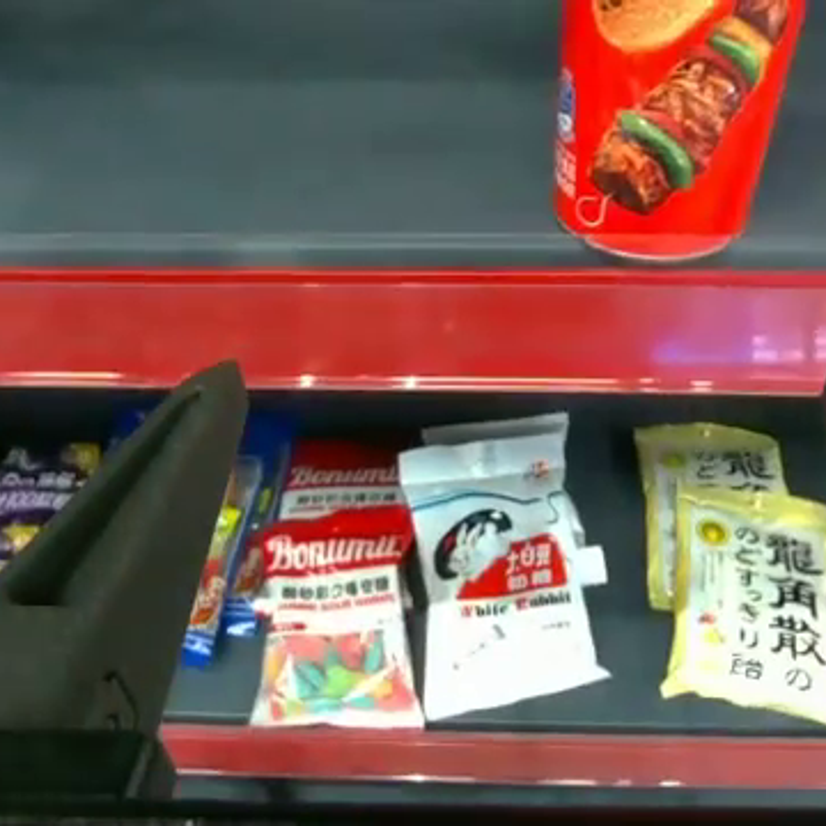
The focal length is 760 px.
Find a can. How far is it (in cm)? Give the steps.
Location: (675, 65)
Opposite edges: (558, 130), (769, 130)
Apparent span = 769 - 558 = 211 px
Actual span ≈ 6.0 cm
Distance = focal length · actual span / apparent span = 760 · 6.0 / 211 = 21.6 cm
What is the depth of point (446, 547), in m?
0.601
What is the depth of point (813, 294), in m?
0.244
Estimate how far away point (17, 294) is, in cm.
24.5
